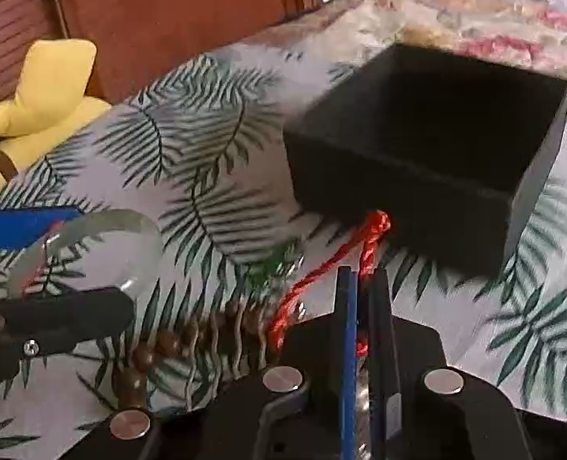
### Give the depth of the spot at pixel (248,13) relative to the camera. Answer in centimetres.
around 122.3 cm

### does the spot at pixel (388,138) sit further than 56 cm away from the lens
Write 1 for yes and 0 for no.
0

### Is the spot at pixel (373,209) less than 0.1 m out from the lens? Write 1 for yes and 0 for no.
0

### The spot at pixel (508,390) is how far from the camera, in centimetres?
around 18.4 cm

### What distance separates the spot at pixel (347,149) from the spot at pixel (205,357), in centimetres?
around 12.1 cm

